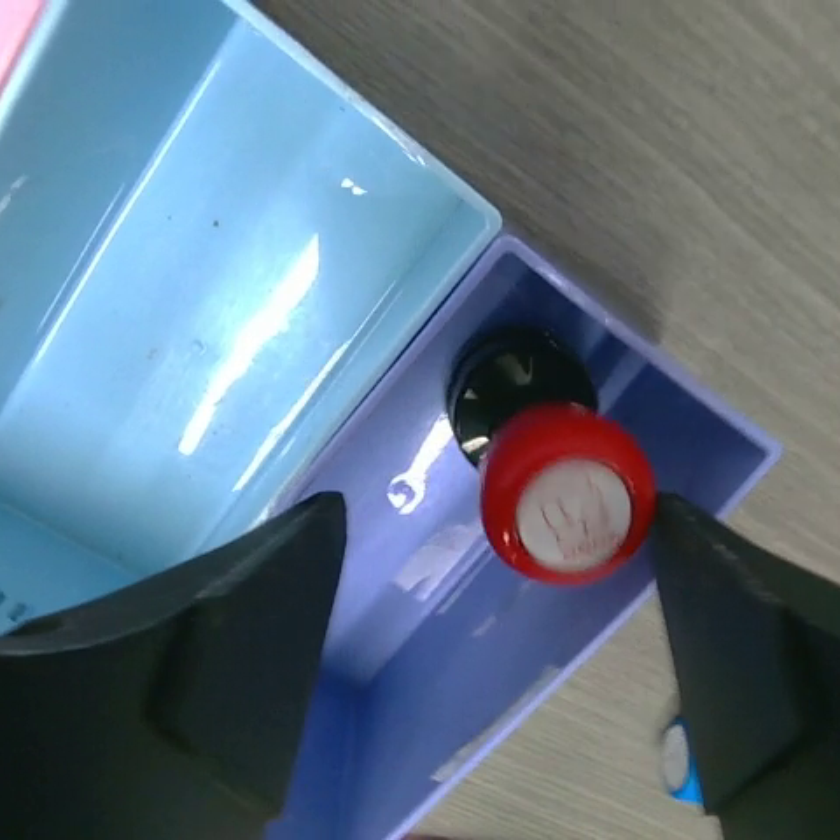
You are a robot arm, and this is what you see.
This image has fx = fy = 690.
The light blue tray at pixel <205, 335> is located 9.9cm from the end effector's fingertips.
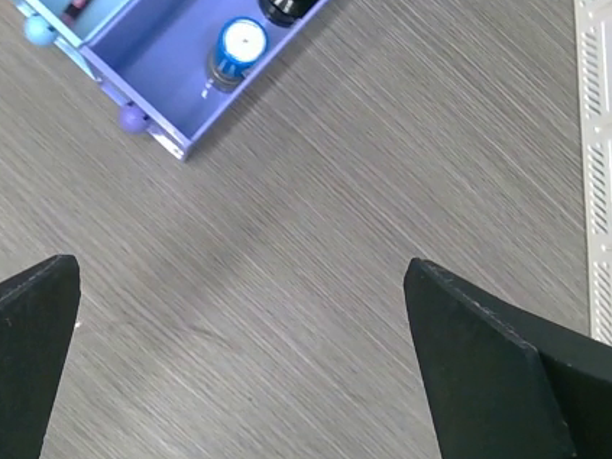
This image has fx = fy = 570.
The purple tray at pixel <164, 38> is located 25.7cm from the end effector's fingertips.
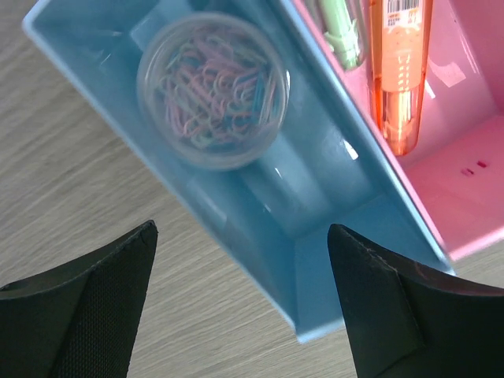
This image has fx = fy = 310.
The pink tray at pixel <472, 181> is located 11.0cm from the end effector's fingertips.
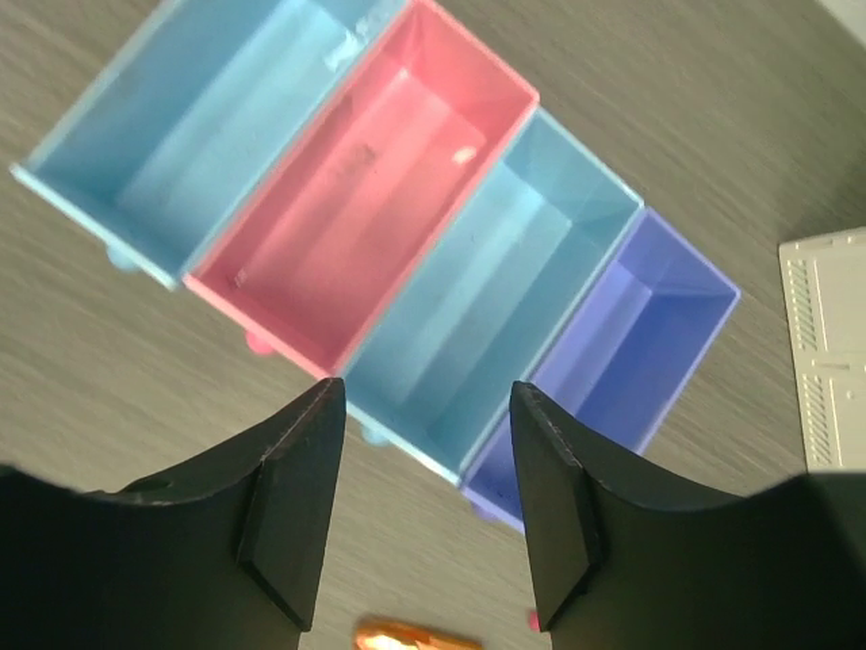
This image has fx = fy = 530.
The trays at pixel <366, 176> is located 18.7cm from the end effector's fingertips.
